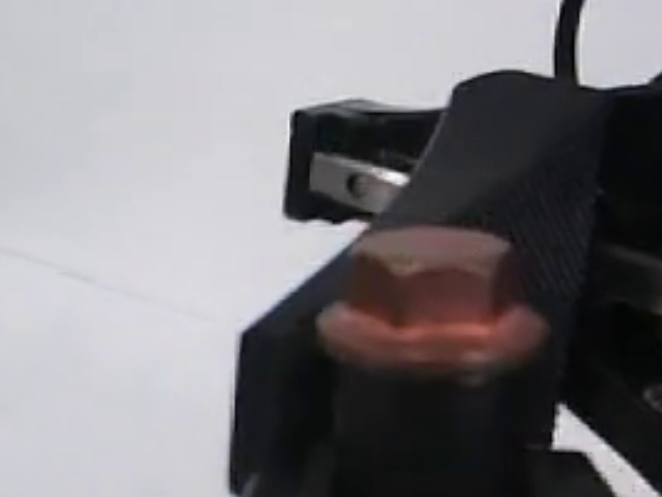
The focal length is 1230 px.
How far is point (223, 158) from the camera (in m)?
0.73
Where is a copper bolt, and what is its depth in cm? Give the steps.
Location: (430, 303)
Endpoints: (343, 300), (523, 300)
Apparent size = 523 - 343 = 180 px
True size ≈ 1.6 cm
Distance = focal length × true size / apparent size = 1230 × 1.6 / 180 = 10.9 cm
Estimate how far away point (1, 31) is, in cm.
72.5
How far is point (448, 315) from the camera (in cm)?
10.3
